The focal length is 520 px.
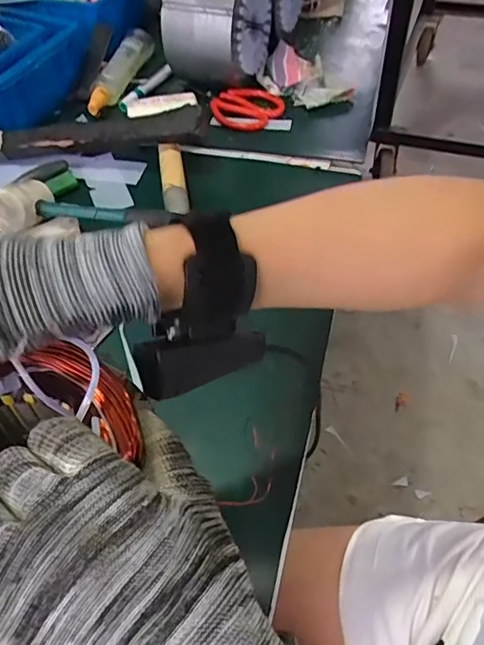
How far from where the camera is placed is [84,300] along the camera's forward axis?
0.729 ft

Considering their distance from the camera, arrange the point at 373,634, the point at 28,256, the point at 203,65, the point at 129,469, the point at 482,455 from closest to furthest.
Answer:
the point at 129,469 < the point at 28,256 < the point at 373,634 < the point at 203,65 < the point at 482,455

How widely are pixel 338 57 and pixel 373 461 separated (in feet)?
2.67

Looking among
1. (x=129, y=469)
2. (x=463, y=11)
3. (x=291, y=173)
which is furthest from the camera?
(x=463, y=11)

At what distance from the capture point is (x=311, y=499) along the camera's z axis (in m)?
1.11

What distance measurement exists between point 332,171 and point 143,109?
0.24m

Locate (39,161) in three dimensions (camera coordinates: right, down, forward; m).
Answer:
(-0.253, -0.201, 0.658)

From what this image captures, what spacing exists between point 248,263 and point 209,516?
0.12m

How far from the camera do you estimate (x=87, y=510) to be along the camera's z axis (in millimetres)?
177

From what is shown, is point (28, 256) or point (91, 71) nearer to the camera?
point (28, 256)

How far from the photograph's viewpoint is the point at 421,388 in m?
1.28

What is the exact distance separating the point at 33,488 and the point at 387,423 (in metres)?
1.14

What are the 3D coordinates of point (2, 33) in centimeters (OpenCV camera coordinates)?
(-29.7, -35.8, 66.2)

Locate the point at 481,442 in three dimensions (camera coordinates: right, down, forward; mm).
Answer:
(553, 277, 1188)

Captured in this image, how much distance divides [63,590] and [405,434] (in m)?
1.14

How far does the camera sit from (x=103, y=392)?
236 millimetres

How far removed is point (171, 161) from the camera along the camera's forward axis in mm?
611

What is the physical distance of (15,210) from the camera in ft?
1.75

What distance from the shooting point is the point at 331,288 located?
28.6cm

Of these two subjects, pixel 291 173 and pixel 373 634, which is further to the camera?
pixel 291 173

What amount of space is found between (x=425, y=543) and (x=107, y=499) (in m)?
0.42

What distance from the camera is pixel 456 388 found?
1264 millimetres

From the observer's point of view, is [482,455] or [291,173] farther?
[482,455]
